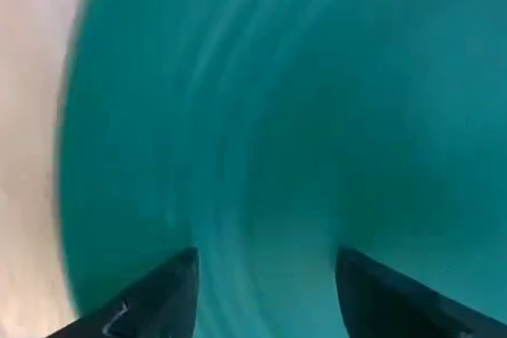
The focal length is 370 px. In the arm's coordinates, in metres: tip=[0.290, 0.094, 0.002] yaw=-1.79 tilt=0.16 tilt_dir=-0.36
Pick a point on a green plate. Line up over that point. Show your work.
Green plate: pixel (259, 272)
Going straight down, the gripper lands at: (279, 257)
Offset right in the picture ~ -0.006 m
Offset up in the picture ~ -0.004 m
Picture right, in the arm's axes = (cos(yaw), sin(yaw)) = (cos(-1.79), sin(-1.79)) = (-0.217, -0.976)
Picture up, in the arm's axes = (-sin(yaw), cos(yaw)) = (0.976, -0.217)
Move = offset right * picture right + offset up * picture up = -0.006 * (-0.217, -0.976) + (-0.004) * (0.976, -0.217) = (-0.003, 0.007) m
Target = tip + move = (0.290, 0.094) + (-0.003, 0.007) = (0.287, 0.101) m
Distance to move = sqrt((-0.003)**2 + 0.007**2) = 0.008 m
Lined up already (within 0.02 m)? 0.008 < 0.02, so yes
